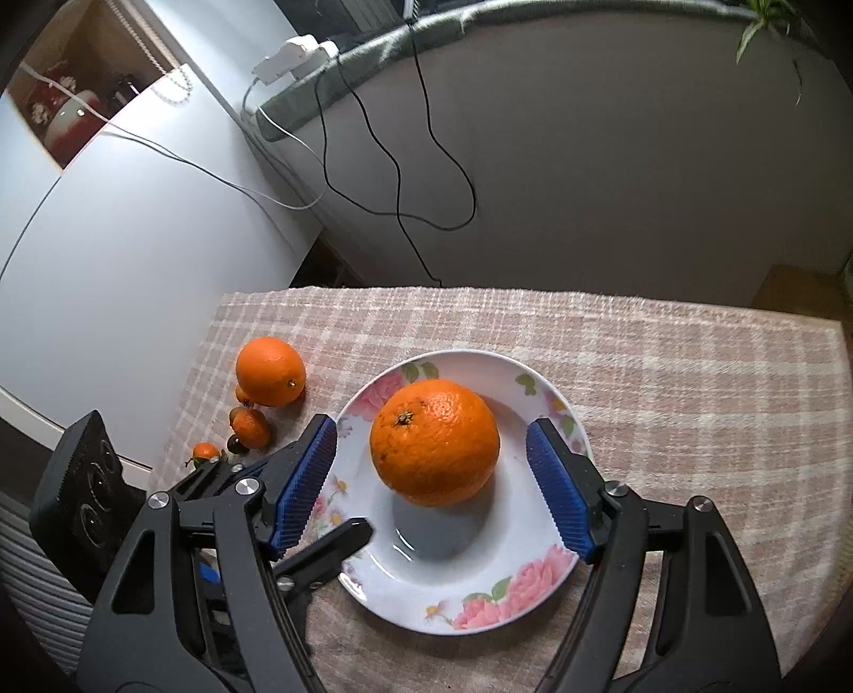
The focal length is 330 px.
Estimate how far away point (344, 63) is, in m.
0.337
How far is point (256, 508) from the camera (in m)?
0.066
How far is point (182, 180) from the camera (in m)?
0.400
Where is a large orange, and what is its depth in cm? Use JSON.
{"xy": [433, 436], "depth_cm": 15.7}
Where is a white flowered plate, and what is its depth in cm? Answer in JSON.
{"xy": [463, 569], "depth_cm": 16.2}
